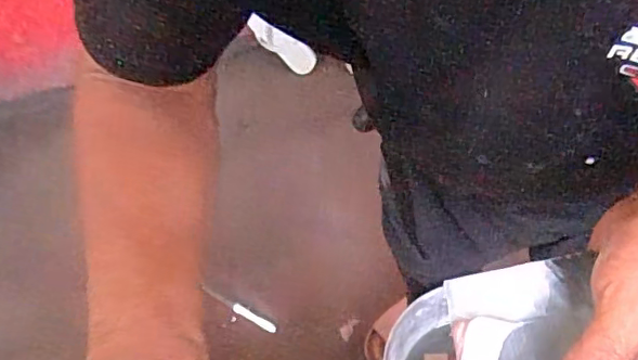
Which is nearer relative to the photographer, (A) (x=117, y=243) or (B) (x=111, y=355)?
(B) (x=111, y=355)

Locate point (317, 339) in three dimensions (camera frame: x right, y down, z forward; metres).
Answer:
(0.004, 0.342, 1.284)

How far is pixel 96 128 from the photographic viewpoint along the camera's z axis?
39.2 centimetres

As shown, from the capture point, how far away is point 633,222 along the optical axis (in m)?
0.27

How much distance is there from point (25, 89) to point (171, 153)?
5.480ft

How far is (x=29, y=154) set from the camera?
194.5cm

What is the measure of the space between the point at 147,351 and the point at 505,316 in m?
0.18

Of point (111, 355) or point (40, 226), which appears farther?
point (40, 226)

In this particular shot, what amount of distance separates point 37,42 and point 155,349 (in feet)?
5.05

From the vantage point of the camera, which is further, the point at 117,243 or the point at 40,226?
the point at 40,226

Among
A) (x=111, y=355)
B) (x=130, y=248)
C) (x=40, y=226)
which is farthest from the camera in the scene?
(x=40, y=226)

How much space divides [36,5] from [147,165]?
55.94 inches

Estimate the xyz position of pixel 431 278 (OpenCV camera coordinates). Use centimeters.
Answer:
(19.3, 16.7, 99.8)

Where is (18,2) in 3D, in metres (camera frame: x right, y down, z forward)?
(-0.667, -0.396, 1.591)

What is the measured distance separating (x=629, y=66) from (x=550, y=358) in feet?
0.48

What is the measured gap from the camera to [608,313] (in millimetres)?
249

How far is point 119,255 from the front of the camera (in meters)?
0.34

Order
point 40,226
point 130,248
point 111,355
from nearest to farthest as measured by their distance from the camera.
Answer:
point 111,355
point 130,248
point 40,226

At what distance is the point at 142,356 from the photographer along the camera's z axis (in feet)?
0.98

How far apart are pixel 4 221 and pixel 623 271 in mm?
1906

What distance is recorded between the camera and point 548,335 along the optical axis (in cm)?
29.2

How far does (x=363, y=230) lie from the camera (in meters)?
1.37

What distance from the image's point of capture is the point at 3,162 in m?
1.88
